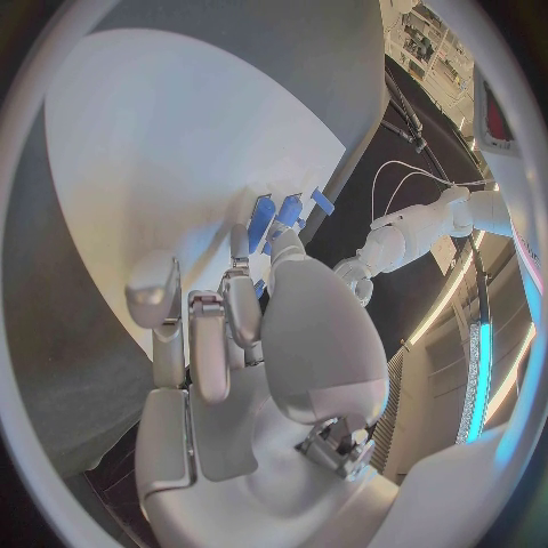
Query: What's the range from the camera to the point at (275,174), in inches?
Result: Roughly 5.2 in from the viewpoint.
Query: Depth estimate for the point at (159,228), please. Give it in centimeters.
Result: That's 7.0 cm.
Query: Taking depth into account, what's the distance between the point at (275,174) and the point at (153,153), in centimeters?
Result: My estimate is 10.7 cm.
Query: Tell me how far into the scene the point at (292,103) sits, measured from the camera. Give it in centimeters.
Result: Around 8.4 cm.
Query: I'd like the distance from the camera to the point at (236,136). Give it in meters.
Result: Roughly 0.074 m from the viewpoint.
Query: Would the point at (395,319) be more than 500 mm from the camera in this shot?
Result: Yes.
